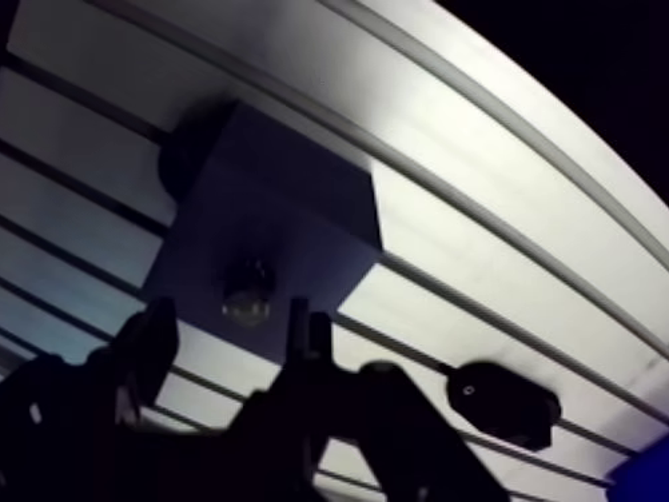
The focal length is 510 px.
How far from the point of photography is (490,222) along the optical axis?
0.28 m

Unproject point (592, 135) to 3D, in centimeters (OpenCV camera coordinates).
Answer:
(13.4, -6.1, 23.8)

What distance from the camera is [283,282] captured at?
201 mm

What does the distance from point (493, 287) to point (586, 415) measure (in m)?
0.17

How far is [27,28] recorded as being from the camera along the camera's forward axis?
0.666ft

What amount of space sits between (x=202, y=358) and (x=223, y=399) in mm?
43

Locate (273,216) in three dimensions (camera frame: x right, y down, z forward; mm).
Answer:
(-22, -12, 184)

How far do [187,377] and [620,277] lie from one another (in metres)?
0.29

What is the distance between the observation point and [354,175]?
23.7 cm

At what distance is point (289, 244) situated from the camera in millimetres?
191

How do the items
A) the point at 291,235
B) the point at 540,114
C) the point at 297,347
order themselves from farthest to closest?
1. the point at 540,114
2. the point at 291,235
3. the point at 297,347

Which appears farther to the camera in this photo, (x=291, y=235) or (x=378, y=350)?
(x=378, y=350)

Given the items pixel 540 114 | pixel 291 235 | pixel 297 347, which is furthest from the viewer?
pixel 540 114

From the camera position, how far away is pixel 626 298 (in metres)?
0.29

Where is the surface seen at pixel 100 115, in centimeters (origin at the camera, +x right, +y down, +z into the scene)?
(-11.7, -6.9, 23.2)

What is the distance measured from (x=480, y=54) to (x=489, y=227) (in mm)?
99

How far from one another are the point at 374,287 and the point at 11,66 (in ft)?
0.78

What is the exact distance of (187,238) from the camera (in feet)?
0.62

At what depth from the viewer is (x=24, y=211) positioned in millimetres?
261

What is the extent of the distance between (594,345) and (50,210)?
0.36 metres

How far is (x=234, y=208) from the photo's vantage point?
18.3 centimetres

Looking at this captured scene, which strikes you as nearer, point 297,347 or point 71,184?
point 297,347

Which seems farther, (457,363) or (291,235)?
(457,363)
